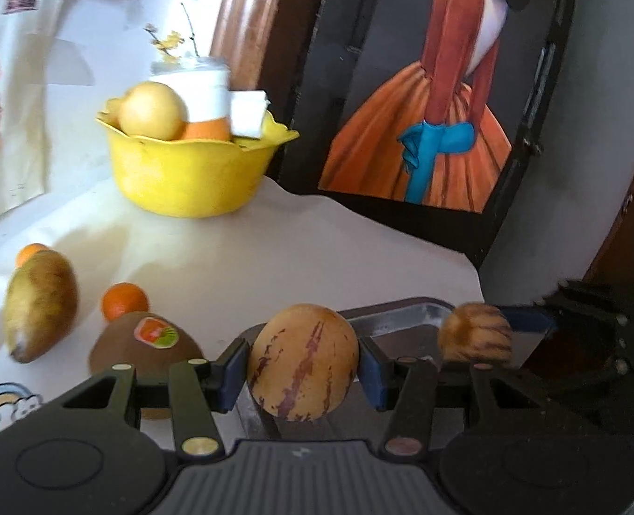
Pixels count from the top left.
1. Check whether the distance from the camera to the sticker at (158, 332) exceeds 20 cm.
no
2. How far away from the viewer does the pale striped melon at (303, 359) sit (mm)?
~125 mm
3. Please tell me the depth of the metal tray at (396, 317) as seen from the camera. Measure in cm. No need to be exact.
~27 cm
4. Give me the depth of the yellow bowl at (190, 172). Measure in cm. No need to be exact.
~28 cm
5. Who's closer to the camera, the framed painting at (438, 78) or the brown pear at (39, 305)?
the brown pear
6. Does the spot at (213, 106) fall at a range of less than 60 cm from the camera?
yes
